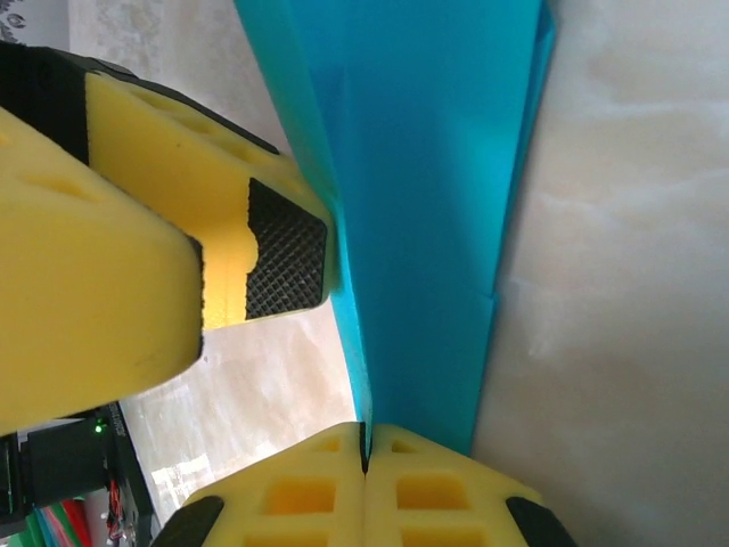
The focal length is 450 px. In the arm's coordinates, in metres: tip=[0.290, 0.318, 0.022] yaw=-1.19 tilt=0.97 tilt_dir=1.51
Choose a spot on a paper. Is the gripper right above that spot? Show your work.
Paper: at (432, 205)
Where the gripper would land: (407, 433)
Offset right in the image ~ 0.016 m
Offset up in the image ~ 0.048 m
Image right, in the arm's axes = (cos(yaw), sin(yaw)) = (cos(-1.19), sin(-1.19)) = (0.372, -0.928)
Image up, in the arm's axes = (-sin(yaw), cos(yaw)) = (0.928, 0.372)
Move = offset right * image right + offset up * image up = 0.016 * (0.372, -0.928) + 0.048 * (0.928, 0.372) = (0.050, 0.003) m
New position = tip + move = (0.290, 0.318) + (0.050, 0.003) = (0.340, 0.321) m
Distance to move = sqrt(0.050**2 + 0.003**2) = 0.050 m
Lined up (within 0.02 m)? 0.050 >= 0.02, so no
